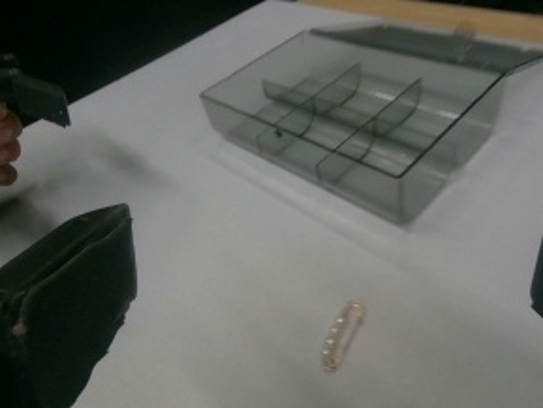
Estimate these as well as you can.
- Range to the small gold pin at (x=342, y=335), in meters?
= 0.204
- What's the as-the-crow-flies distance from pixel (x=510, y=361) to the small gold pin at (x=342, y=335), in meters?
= 0.076
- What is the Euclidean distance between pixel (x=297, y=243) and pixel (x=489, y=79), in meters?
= 0.171
